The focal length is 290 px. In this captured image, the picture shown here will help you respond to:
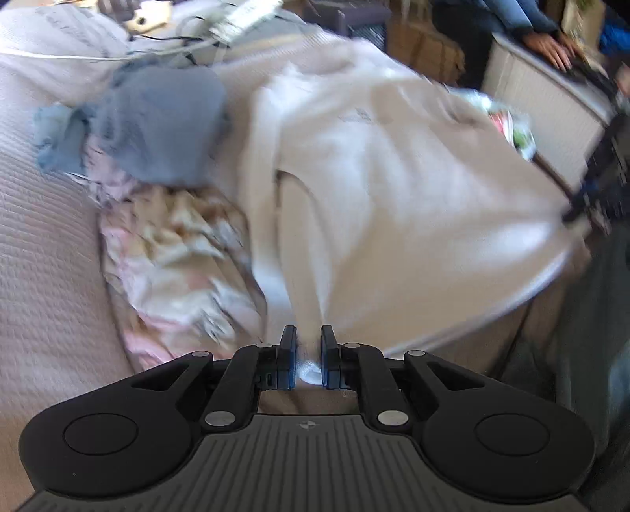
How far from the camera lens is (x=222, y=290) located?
0.231m

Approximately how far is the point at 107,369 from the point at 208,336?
88 millimetres

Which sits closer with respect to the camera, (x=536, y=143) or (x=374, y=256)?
(x=374, y=256)

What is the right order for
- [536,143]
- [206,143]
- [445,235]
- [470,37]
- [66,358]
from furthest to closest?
[470,37] → [536,143] → [206,143] → [445,235] → [66,358]

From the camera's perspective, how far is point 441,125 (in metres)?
0.319

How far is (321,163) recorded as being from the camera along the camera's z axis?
26.8cm

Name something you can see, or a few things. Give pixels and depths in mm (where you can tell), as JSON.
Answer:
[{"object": "bed", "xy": [43, 244]}, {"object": "grey-blue cloth", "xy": [157, 122], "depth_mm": 246}]

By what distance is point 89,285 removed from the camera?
0.693 ft

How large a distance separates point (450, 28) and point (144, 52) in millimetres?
1173

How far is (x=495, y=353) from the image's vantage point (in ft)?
0.757

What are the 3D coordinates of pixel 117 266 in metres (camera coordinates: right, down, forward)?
(-0.178, 0.003, 0.239)

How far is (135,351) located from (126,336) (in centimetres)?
1.5

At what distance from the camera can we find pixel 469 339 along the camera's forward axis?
9.41 inches

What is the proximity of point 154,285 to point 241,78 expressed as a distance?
1.368ft

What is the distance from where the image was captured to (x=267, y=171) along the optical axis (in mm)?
259

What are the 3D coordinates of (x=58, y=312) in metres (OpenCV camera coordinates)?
(-0.186, 0.037, 0.162)

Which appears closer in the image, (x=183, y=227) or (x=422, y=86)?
(x=183, y=227)

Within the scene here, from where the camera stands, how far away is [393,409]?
6.2 cm
